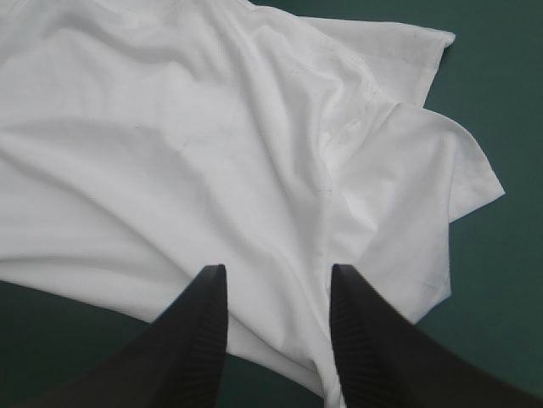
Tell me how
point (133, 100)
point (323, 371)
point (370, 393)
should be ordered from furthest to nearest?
point (133, 100) → point (323, 371) → point (370, 393)

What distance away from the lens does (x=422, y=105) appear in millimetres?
338

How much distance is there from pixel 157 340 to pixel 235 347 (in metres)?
0.271

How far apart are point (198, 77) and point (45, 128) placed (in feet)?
0.511

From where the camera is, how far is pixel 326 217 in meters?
0.336

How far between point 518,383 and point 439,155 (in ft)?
0.555

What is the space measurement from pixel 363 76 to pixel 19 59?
33.2 cm

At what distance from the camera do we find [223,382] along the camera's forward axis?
0.335 meters

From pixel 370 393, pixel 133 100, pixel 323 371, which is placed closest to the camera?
pixel 370 393

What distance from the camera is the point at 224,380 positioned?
33.4 centimetres

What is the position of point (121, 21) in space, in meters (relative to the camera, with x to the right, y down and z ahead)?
(-0.142, -0.156, 0.405)

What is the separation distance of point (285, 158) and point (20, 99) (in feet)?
0.875

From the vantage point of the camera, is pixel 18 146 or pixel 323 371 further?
pixel 18 146

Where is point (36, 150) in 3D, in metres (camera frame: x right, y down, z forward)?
(-0.220, -0.031, 0.397)

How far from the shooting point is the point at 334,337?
0.113m

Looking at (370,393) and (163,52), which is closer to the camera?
(370,393)

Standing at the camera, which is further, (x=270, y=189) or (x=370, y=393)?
(x=270, y=189)

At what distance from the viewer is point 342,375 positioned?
0.106 m

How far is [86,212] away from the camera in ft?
1.246

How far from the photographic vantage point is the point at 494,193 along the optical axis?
1.037ft

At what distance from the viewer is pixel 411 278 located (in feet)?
1.044

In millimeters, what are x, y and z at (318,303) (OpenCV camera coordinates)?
(37, 93, 326)
